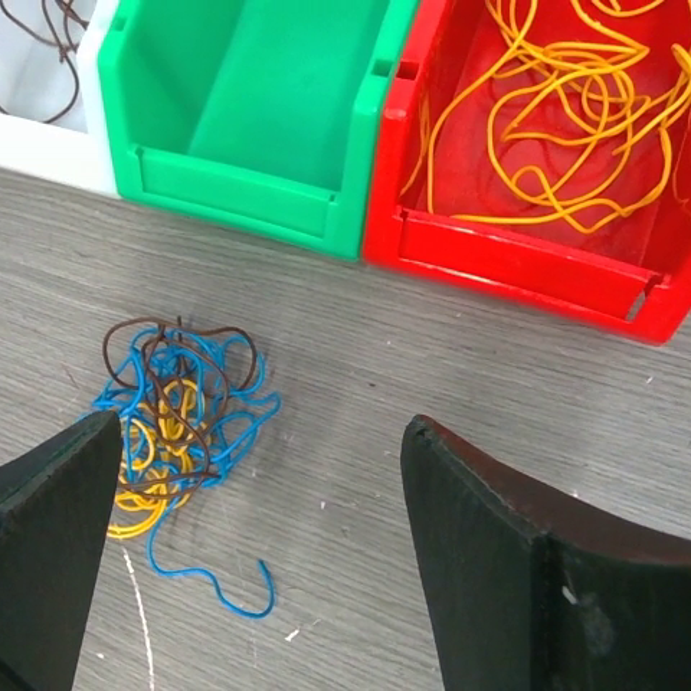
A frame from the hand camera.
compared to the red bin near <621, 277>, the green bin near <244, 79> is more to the left in this shot.
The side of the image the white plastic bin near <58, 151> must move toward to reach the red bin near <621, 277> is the right.
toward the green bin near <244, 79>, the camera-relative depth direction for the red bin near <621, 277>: farther
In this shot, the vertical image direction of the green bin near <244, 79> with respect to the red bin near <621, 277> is up.
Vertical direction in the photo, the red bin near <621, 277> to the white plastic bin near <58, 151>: up.
